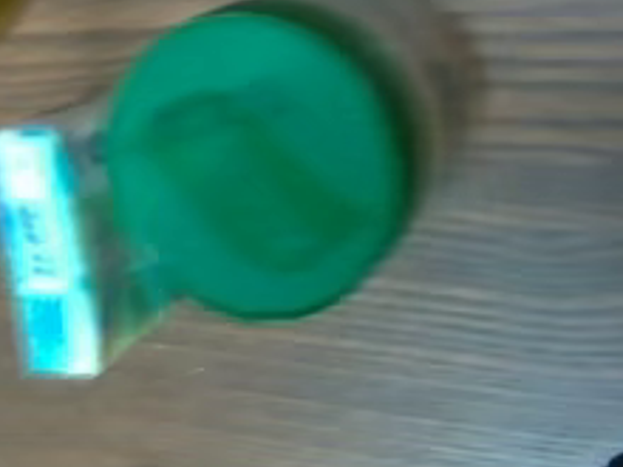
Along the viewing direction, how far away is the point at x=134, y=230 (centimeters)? Approx. 20.1 cm
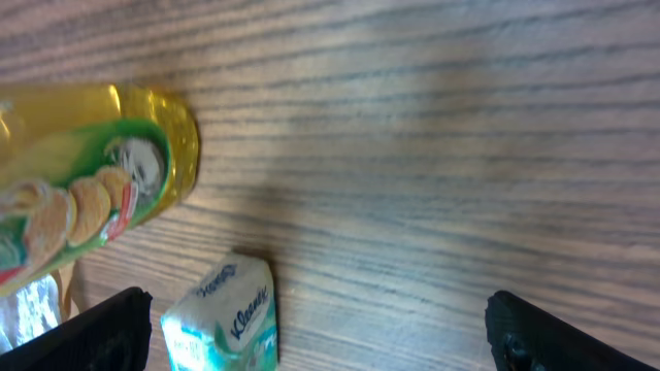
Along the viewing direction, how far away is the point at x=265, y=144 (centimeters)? Approx. 14.6 cm
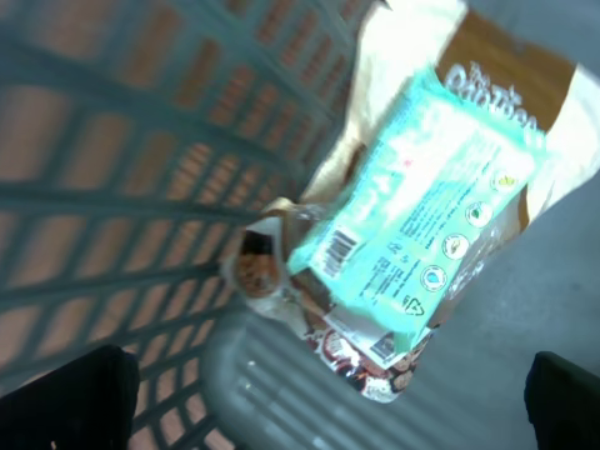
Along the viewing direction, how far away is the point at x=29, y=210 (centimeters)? Approx. 12.3 cm
